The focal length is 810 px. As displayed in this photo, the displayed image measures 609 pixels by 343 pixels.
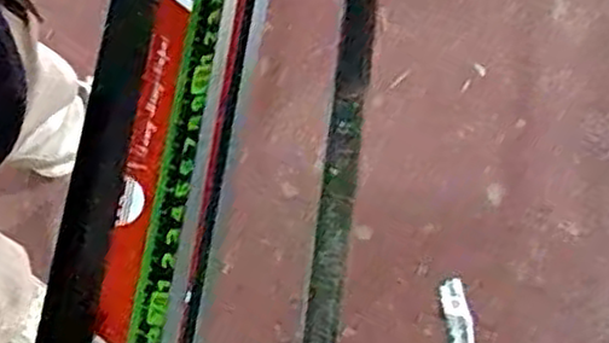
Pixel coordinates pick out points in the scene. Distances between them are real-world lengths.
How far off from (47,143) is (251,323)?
52.9 centimetres

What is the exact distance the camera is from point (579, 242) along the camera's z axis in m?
1.510

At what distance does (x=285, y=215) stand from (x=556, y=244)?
1.606 feet

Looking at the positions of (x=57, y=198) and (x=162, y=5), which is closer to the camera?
(x=162, y=5)

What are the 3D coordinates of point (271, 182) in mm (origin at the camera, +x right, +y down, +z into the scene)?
(-60, 20, 1438)

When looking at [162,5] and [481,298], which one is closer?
[162,5]

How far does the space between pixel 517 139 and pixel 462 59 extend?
0.181m

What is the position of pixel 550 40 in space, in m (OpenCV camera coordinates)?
(0.466, -0.250, 1.586)

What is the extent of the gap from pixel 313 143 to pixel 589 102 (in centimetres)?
54.0

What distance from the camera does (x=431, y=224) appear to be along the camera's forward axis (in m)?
1.486

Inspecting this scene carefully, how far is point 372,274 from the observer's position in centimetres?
143.1

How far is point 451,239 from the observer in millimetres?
1482

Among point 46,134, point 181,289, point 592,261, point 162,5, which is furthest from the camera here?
point 592,261

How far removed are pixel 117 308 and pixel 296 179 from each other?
110.5 centimetres

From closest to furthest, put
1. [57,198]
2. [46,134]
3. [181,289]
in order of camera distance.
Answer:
[181,289], [46,134], [57,198]

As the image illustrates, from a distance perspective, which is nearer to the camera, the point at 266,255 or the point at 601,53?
the point at 266,255

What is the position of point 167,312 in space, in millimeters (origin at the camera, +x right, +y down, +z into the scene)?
(-55, 57, 327)

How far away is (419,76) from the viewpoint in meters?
1.550

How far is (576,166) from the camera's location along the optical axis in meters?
1.542

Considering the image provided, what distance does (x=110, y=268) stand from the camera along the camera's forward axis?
338mm

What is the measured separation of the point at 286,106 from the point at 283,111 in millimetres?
11

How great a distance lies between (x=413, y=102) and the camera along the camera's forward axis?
5.060 ft

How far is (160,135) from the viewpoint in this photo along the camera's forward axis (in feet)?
1.150
